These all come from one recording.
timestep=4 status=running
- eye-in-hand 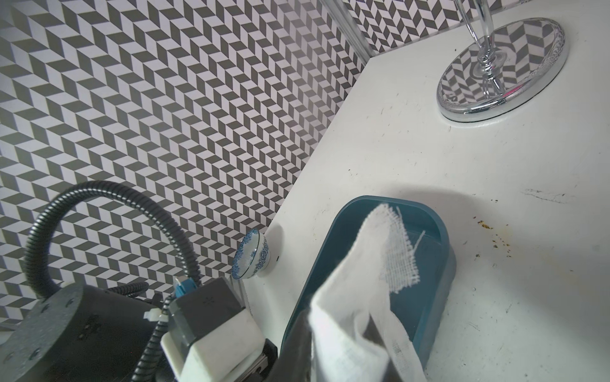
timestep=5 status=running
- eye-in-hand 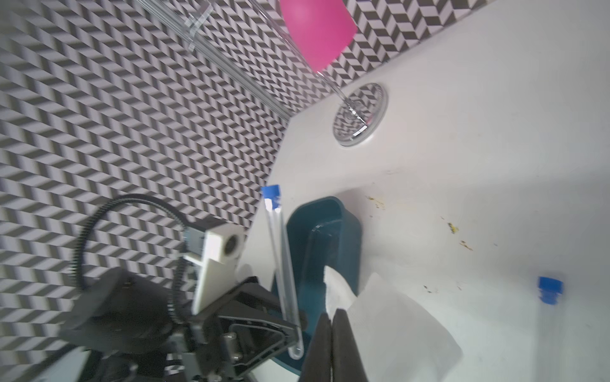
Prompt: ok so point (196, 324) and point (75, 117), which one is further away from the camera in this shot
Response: I think point (75, 117).

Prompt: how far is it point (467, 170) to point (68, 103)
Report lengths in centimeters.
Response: Roughly 79.8 centimeters in a straight line.

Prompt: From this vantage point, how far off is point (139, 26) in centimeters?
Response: Roughly 56.6 centimeters from the viewpoint.

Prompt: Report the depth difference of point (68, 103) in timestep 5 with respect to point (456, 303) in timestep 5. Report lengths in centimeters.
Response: Roughly 24.3 centimeters.

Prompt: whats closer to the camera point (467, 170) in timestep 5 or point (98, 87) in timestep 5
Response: Point (467, 170) in timestep 5 is closest.

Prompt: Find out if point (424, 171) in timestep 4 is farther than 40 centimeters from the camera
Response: No

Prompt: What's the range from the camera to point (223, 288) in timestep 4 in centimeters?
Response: Somewhere near 12.3 centimeters.

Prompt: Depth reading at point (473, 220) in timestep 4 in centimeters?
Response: 24.7 centimeters.

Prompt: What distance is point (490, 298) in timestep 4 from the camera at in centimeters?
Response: Estimated at 20.5 centimeters.

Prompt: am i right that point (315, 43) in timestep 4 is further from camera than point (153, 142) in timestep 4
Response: Yes

